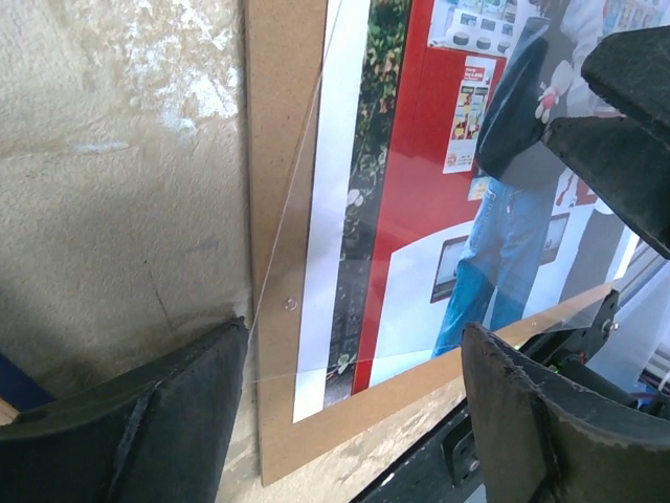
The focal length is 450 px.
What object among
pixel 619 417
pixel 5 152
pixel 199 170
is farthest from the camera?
pixel 199 170

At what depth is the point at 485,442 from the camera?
0.375 feet

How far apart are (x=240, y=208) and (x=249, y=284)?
2.6 cm

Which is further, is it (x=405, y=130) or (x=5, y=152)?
(x=405, y=130)

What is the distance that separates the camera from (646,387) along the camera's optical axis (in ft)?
1.90

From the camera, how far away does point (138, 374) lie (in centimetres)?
9.9

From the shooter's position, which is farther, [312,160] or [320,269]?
[320,269]

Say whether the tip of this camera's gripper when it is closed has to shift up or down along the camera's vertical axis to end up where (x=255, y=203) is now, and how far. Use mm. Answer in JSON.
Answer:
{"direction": "up", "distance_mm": 39}

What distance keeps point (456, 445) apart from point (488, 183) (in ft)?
0.61

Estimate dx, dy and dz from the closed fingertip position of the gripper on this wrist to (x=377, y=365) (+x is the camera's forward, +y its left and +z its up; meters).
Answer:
(0.054, -0.013, -0.026)

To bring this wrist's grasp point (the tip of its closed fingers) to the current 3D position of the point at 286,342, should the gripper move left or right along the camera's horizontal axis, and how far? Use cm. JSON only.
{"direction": "left", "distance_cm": 2.4}

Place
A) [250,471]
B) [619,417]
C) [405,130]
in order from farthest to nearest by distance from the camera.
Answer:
[250,471] → [405,130] → [619,417]

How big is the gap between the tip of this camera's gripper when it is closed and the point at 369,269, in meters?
0.03

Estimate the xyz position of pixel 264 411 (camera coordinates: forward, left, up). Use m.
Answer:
(0.172, 0.026, -0.060)

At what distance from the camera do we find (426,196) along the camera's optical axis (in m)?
0.17

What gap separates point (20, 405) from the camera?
116 millimetres

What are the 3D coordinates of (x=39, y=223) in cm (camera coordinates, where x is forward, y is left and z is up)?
(10.8, 6.7, 0.6)

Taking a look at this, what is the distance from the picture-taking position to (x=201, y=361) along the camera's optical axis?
0.363 feet

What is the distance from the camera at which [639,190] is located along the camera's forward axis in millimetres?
186

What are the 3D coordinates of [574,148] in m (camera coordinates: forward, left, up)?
(0.194, -0.108, 0.047)

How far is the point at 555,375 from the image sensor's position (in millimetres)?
94

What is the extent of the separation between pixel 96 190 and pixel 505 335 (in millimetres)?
231

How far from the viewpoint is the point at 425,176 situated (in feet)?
0.55

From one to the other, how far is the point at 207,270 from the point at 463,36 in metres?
0.11

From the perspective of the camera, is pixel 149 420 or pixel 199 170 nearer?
pixel 149 420

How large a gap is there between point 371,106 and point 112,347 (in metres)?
0.10
